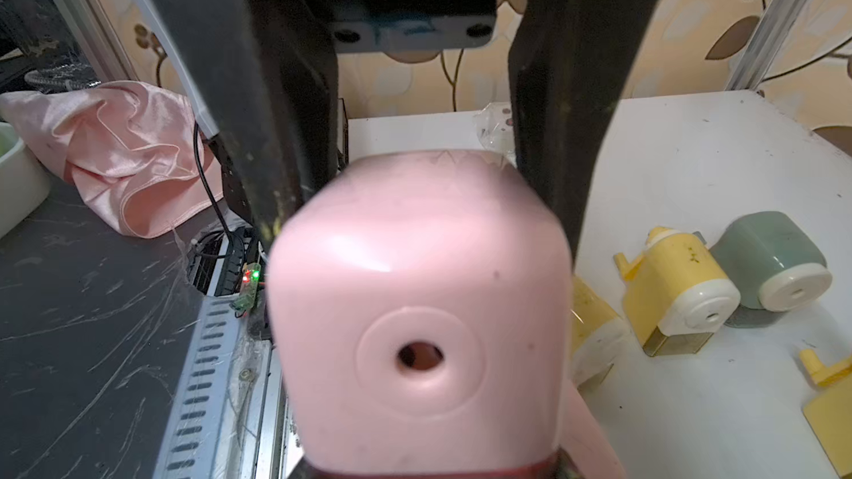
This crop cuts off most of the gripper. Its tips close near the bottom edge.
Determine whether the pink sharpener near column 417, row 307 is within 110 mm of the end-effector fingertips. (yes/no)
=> yes
